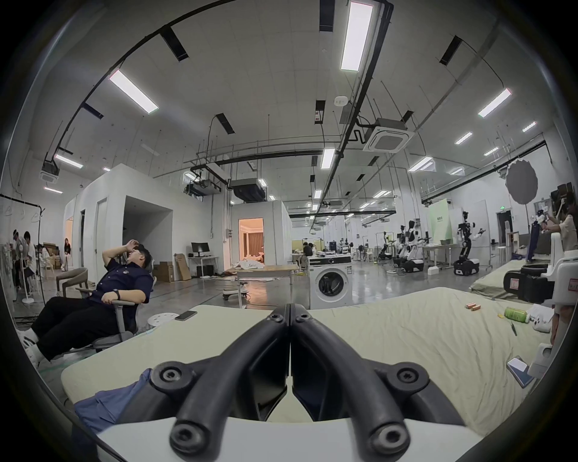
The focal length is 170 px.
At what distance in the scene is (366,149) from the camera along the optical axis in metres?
3.704

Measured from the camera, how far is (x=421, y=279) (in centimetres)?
325.3

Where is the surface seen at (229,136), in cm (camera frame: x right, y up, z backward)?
(-236.2, 375.0, -577.4)

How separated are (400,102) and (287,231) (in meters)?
7.257

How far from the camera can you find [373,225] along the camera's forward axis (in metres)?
8.585

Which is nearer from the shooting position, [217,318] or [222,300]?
[217,318]

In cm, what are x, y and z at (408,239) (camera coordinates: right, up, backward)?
(368.6, -25.3, -443.4)

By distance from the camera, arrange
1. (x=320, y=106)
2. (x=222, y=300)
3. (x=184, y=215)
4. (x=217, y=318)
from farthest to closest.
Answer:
(x=184, y=215) → (x=320, y=106) → (x=222, y=300) → (x=217, y=318)

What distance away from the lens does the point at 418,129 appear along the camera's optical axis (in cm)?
355.7

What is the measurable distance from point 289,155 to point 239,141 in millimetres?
2768

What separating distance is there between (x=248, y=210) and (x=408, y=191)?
24.159ft

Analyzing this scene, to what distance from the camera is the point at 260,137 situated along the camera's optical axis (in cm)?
605.7

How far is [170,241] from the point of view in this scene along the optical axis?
15.518 feet

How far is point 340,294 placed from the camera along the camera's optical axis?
220.3cm

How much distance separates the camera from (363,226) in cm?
865.5

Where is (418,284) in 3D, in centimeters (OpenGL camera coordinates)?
(285.2, -118.2, -295.8)

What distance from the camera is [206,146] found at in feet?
20.320

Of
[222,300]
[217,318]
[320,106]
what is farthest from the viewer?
[320,106]

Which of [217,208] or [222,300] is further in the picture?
[217,208]

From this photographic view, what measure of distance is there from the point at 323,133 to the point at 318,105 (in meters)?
1.565

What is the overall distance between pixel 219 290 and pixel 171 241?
2.537 meters

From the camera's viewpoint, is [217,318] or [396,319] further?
[217,318]

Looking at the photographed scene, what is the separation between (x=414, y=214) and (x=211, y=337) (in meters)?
8.147
